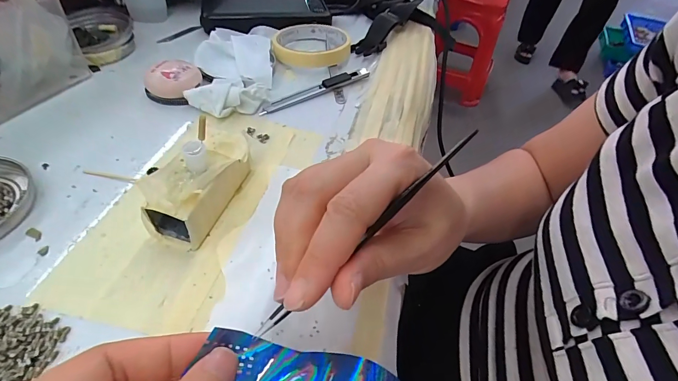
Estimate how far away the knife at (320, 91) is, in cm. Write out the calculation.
Edges: (259, 113), (368, 70)
Real size across the view ≈ 11.9 cm
Apparent size = √((368 − 259)² + (113 − 70)²) = 117 px
Focal length ≈ 340 px
Distance from the camera = focal length × real size / apparent size = 340 × 11.9 / 117 = 34.6 cm
